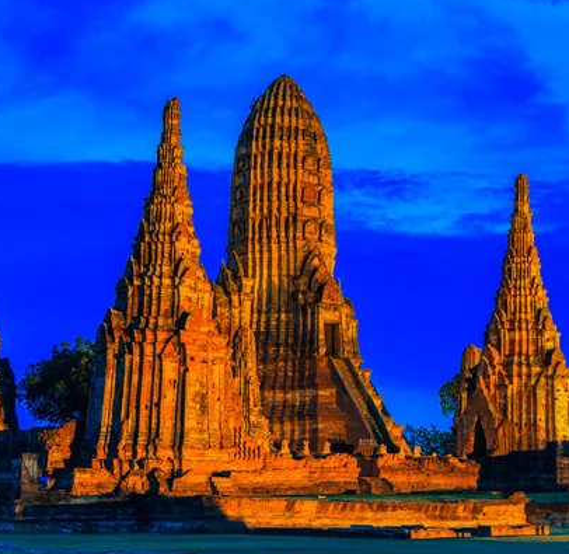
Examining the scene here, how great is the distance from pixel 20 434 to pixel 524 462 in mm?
24427

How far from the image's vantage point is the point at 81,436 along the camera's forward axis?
182ft

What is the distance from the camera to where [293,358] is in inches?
2989

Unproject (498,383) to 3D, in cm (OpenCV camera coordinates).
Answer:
(1392, 694, 7574)

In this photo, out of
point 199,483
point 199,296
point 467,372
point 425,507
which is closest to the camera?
point 425,507

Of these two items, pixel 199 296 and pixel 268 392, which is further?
pixel 268 392

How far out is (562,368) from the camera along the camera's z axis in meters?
75.9

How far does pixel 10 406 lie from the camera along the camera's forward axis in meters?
77.0

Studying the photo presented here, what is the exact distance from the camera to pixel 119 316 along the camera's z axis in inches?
1983

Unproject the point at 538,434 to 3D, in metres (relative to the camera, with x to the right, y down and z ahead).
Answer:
(16.36, 10.10, 74.77)

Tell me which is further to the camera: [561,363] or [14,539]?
[561,363]

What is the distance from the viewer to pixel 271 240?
3114 inches

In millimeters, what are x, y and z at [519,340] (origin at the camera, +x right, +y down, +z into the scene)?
(15462, 4156, 76605)

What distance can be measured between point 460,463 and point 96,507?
32179mm

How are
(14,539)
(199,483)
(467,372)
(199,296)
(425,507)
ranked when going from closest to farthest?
(14,539) < (425,507) < (199,483) < (199,296) < (467,372)

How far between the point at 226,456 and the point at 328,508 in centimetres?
2002

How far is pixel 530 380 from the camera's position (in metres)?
75.7

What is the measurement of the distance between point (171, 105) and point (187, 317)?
1184cm

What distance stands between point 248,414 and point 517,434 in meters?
20.1

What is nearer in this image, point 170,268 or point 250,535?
point 250,535

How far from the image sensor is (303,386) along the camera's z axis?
2925 inches

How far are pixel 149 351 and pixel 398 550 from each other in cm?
3208

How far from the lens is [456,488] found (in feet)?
181
